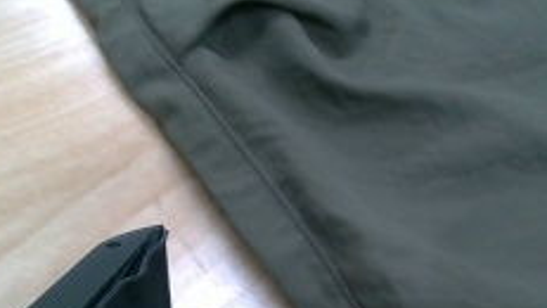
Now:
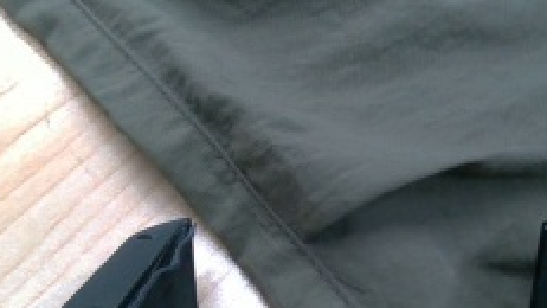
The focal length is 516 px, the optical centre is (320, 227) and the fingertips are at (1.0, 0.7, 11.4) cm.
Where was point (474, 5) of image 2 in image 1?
out of view
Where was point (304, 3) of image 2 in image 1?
[405, 114]
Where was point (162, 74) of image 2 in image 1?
[277, 180]
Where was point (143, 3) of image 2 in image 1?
[261, 103]
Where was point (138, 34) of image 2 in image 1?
[257, 137]
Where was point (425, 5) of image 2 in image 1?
[518, 130]
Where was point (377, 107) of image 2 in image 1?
[466, 223]
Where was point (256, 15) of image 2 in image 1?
[359, 119]
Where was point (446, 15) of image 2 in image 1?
[536, 140]
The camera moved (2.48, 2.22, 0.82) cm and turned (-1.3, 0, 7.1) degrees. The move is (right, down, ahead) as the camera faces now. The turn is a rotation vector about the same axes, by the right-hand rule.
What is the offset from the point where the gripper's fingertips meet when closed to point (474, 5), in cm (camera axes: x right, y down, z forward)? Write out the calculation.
Same point in image 1: out of view, so can't triangulate
Estimated depth ≈ 14.2 cm
Right of the camera = (x - centre x) × depth / focal length = (474 - 320) × 14.2 / 516 = 4.2 cm
Down from the camera = (y - centre y) × depth / focal length = (5 - 227) × 14.2 / 516 = -6.1 cm
Offset = (right, down, depth) - fingertips = (4.2, -6.1, 14.2) - (1.0, 0.7, 11.4) = (3.2, -6.8, 2.8) cm
Would closing now pinch that exact spot? no
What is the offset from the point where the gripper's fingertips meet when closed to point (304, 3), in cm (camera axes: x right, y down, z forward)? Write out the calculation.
Same point in image 1: (405, 114)
Lens distortion: small
With the camera's turn undone = (405, 114) rotated by (1.3, 0, -7.1) degrees = (390, 92)
Parallax in y = 92 - 3 = 89 px
Pixels from centre = 92 - 227 = -135 px
Depth = (focal length × move down - pixels from centre × move ahead) / parallax = (516 × 2.22 - (-135) × 0.82) / 89 = (1145.52 - (-110.7)) / 89 = 1256.22 / 89 = 14.1 cm
Right of the camera = (x - centre x) × depth / focal length = (304 - 320) × 14.1 / 516 = -0.4 cm
Down from the camera = (y - centre y) × depth / focal length = (3 - 227) × 14.1 / 516 = -6.1 cm
Offset = (right, down, depth) - fingertips = (-0.4, -6.1, 14.1) - (1.0, 0.7, 11.4) = (-1.4, -6.8, 2.7) cm
Would closing now pinch that exact spot? no
